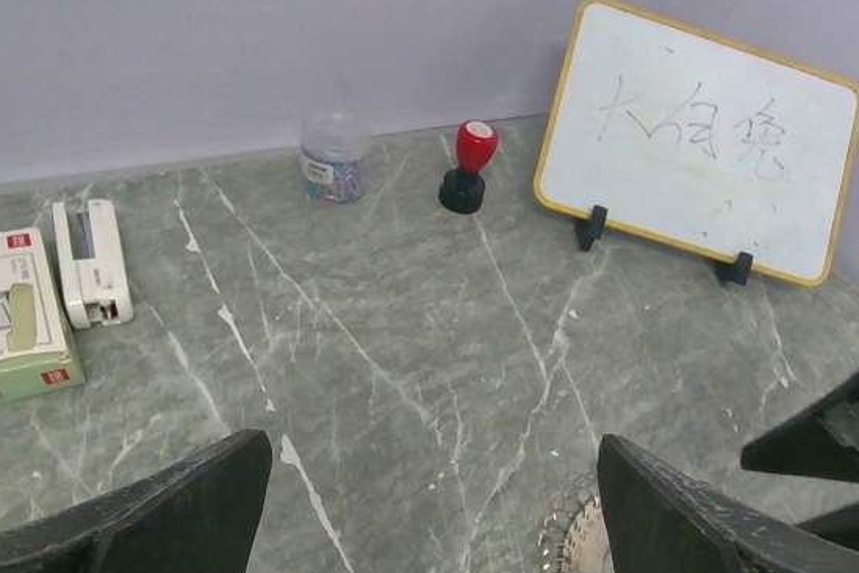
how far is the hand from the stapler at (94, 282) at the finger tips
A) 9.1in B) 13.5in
B
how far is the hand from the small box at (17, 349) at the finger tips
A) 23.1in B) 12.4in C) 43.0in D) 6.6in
B
